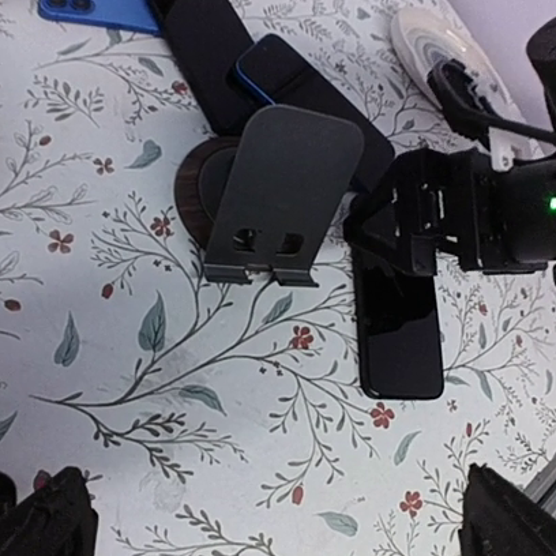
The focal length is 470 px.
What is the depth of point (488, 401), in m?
0.332
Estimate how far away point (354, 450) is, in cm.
25.9
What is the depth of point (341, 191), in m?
0.251
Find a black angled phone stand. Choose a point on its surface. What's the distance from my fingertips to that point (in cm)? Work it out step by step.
Where the fingertips would meet: at (277, 498), depth ~ 9.4 cm
Black angled phone stand: at (258, 195), depth ~ 23.6 cm
Forward = object depth - fingertip depth = 23.6 - 9.4 = 14.2 cm
Right of the fingertips ~ -1.0 cm
Down from the fingertips ~ -8.6 cm
Total distance = sqrt(forward**2 + right**2 + down**2) = sqrt(14.2**2 + (-1.0)**2 + (-8.6)**2) = 16.6 cm
